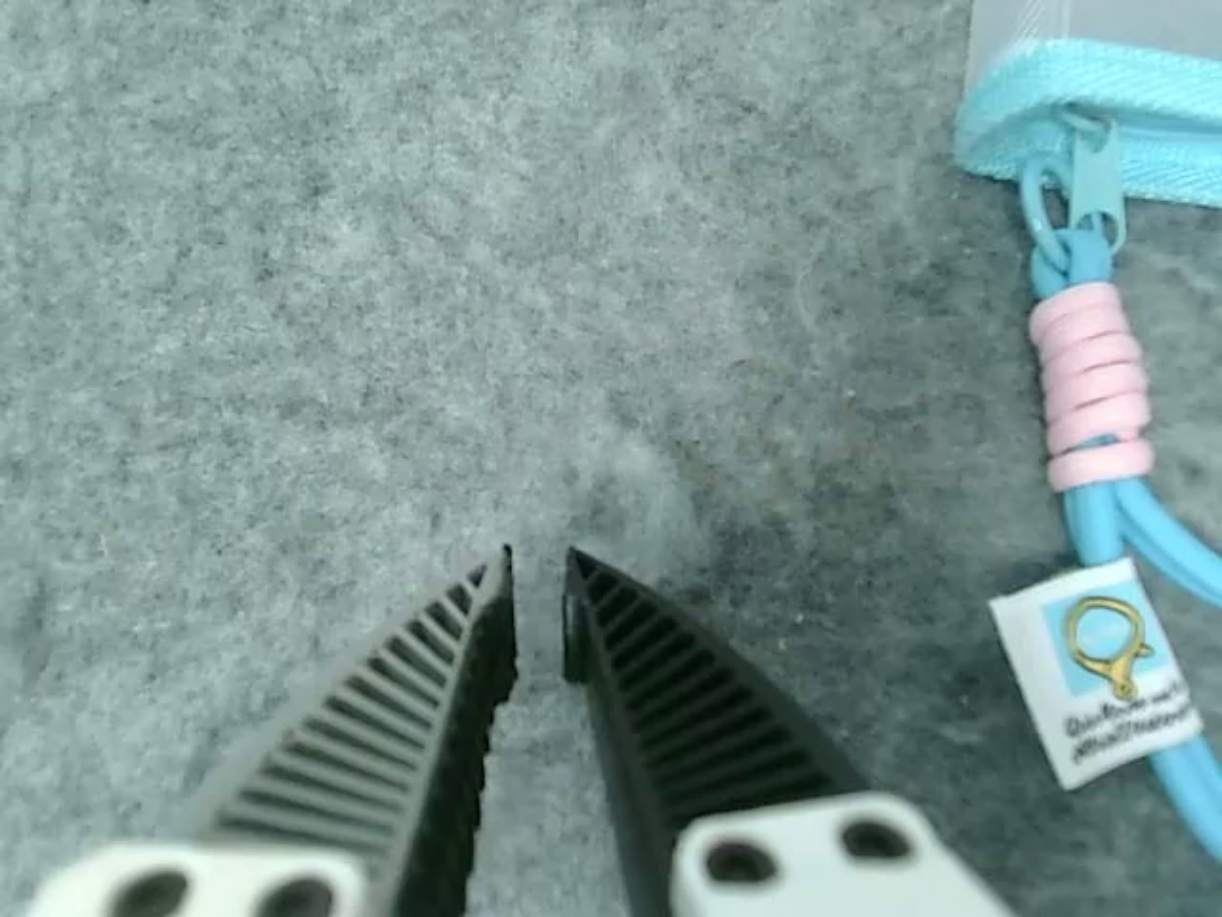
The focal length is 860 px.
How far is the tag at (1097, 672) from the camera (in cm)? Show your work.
Physical span: about 2.7 cm
Edges: (1058, 577), (1133, 759)
Span in the image = sqrt((1133 - 1058)^2 + (759 - 577)^2) = 197 px
Depth = focal length * physical span / span in the image = 860 * 2.7 / 197 = 11.8 cm
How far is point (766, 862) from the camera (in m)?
0.071
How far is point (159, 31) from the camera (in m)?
0.164
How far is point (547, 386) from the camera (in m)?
0.145
